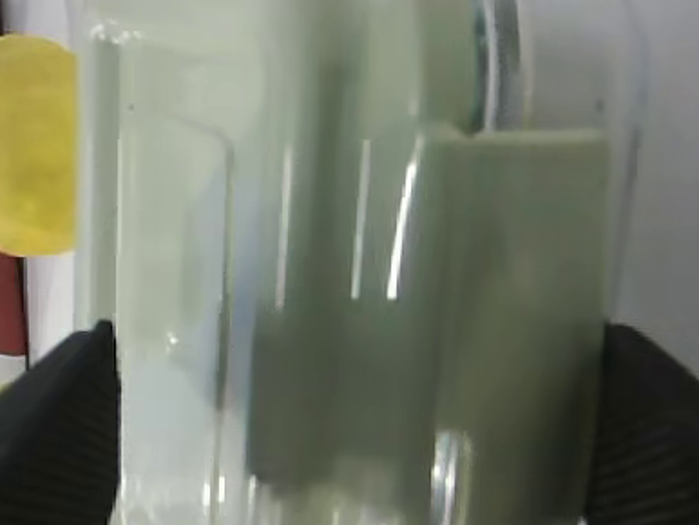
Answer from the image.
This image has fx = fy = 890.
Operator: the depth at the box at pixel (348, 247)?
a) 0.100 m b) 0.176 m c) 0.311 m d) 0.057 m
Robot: a
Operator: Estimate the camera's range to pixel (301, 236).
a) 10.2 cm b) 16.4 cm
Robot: a
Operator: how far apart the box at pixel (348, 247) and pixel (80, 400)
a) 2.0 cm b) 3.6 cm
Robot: b
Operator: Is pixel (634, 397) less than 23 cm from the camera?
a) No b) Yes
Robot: b
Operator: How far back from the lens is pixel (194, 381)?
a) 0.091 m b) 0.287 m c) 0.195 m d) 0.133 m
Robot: d
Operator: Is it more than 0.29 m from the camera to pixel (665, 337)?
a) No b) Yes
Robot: a
